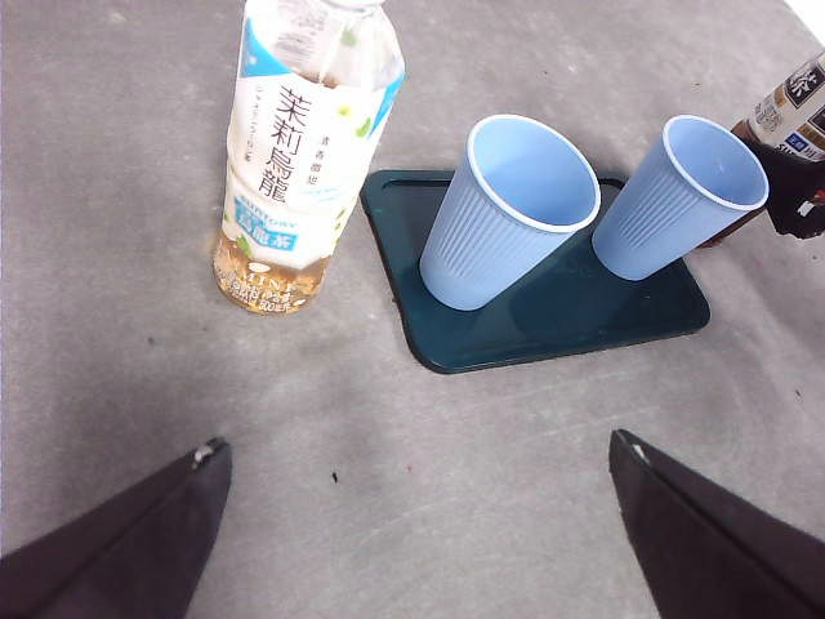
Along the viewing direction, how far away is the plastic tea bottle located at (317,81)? 22 cm.
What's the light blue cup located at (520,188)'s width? 7 cm.
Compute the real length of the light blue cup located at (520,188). 12 cm.
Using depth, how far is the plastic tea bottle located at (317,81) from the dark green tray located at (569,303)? 27 cm.
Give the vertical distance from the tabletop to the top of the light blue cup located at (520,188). 11 cm.
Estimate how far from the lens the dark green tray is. 44 cm.
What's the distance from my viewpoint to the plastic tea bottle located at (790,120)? 42 cm.
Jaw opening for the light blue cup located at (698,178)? 7 cm.
